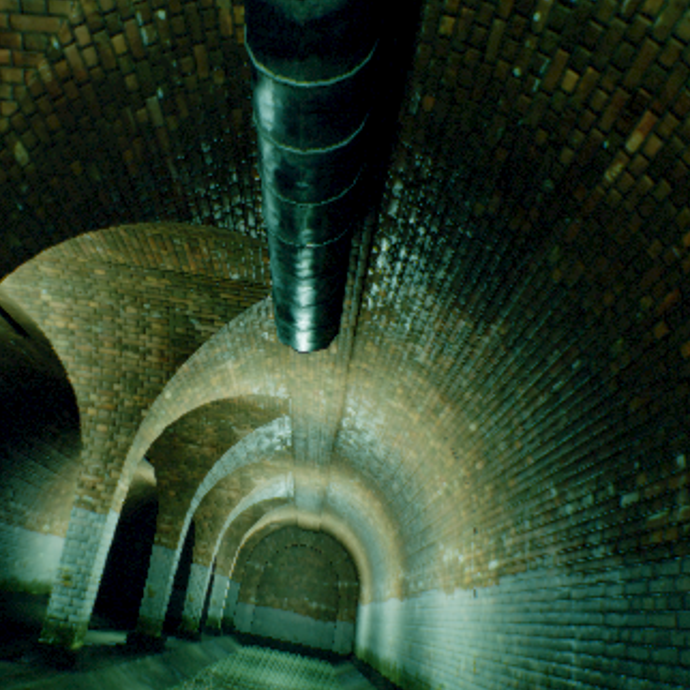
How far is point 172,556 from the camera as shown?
12.8 m

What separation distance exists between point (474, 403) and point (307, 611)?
71.2 ft

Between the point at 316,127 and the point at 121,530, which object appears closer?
the point at 316,127

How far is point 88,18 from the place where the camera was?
3668 millimetres

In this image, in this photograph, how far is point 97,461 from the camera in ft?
27.5

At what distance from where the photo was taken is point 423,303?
22.8ft

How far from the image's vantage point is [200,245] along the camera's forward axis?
22.4 feet

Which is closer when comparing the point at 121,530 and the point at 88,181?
the point at 88,181

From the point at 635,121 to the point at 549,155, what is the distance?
67cm

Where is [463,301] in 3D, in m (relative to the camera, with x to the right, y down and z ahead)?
(1.02, -0.39, 6.40)

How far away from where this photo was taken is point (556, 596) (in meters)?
5.79

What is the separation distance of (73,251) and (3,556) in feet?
40.0

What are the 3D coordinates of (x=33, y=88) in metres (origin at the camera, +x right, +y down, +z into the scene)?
(-1.82, -1.49, 3.78)

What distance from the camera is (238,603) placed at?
26270mm

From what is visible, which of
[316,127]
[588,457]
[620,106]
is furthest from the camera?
[588,457]

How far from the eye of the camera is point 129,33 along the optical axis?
3890mm

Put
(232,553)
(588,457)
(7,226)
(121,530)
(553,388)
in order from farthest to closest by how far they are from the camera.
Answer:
1. (121,530)
2. (232,553)
3. (553,388)
4. (588,457)
5. (7,226)

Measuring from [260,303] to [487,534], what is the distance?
3.69m

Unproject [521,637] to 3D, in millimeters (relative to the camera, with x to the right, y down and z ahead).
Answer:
(1547, 2654, 6496)

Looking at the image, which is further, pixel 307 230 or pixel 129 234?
pixel 129 234

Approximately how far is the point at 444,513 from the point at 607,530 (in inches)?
218

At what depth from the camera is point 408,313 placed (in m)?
7.33

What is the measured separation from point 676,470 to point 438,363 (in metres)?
3.76
